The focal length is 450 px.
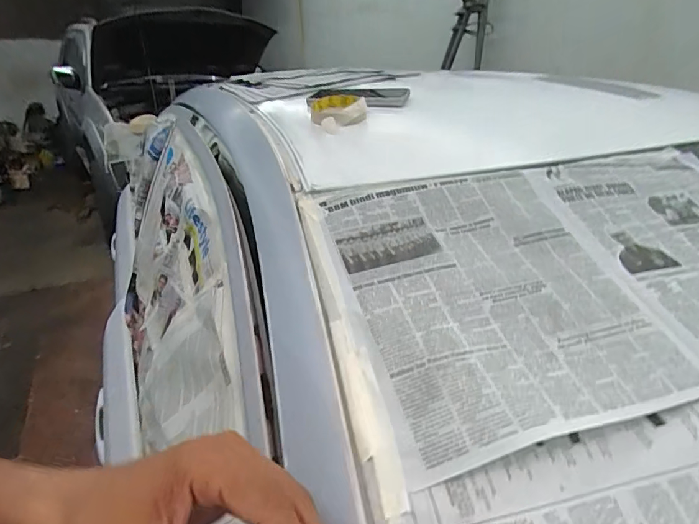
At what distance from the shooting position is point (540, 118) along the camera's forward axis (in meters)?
1.123

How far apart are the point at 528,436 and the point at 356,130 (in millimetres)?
463

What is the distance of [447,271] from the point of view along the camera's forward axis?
418 millimetres

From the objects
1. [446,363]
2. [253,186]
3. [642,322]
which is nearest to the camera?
[446,363]

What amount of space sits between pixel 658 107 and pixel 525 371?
1.145 metres

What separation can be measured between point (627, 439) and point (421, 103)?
2.455 feet

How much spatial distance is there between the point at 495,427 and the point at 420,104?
2.490 feet

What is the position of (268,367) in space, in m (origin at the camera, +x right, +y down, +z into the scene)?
(-0.073, 0.095, 0.405)

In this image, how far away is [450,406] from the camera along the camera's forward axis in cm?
32.1

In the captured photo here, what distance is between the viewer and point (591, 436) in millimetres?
323

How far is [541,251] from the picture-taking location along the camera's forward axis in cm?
44.6

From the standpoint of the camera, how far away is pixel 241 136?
2.290 feet

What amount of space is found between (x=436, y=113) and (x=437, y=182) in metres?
0.529

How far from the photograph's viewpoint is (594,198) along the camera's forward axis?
1.667 feet

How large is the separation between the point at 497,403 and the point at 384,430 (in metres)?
0.083

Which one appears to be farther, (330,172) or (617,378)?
(330,172)

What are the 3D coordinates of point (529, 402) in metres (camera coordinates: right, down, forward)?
(0.129, 0.100, 0.322)

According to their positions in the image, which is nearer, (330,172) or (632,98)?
(330,172)

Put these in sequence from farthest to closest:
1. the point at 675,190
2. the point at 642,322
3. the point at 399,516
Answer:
the point at 675,190, the point at 642,322, the point at 399,516

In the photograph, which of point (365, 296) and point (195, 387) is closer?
point (365, 296)

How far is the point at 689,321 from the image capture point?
39.4cm

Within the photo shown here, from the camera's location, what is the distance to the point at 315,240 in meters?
0.448

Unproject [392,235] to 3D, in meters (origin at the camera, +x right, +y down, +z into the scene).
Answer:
(0.043, -0.027, 0.454)
